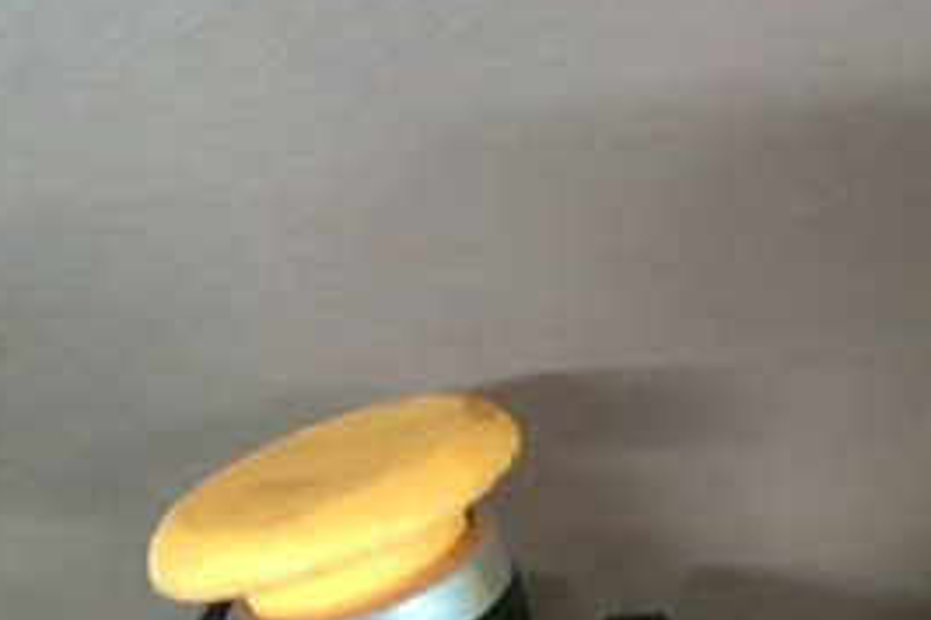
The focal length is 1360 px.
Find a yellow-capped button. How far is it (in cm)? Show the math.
Location: (323, 527)
Endpoints: (181, 598), (516, 430)
Size in the image = sqrt((516 - 181)^2 + (598 - 430)^2) = 375 px
Physical size: about 3.8 cm
Depth = focal length * physical size / size in the image = 1360 * 3.8 / 375 = 13.8 cm
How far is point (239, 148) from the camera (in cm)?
17.5
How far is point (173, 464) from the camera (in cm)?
18.1
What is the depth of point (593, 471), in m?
0.173
